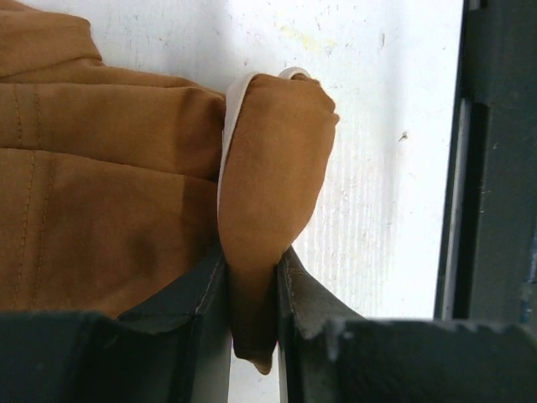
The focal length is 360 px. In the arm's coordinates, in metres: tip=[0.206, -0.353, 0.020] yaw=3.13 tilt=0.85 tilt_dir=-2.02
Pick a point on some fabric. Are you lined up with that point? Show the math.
Fabric: pixel (69, 213)
Going straight down, the gripper lands at: (243, 240)
Offset right in the image ≈ -0.066 m
Offset up in the image ≈ 0.019 m
Image right, in the arm's axes = (cos(yaw), sin(yaw)) = (cos(3.13), sin(3.13)) = (-1.000, 0.012)
Image up, in the arm's axes = (-sin(yaw), cos(yaw)) = (-0.012, -1.000)
Move = offset right × image right + offset up × image up = -0.066 × (-1.000, 0.012) + 0.019 × (-0.012, -1.000) = (0.066, -0.020) m
Target = tip + move = (0.206, -0.353) + (0.066, -0.020) = (0.272, -0.373) m
Distance to move = √(0.066² + (-0.020)²) = 0.069 m
Lined up (within 0.02 m)? 0.069 ≥ 0.02, so no
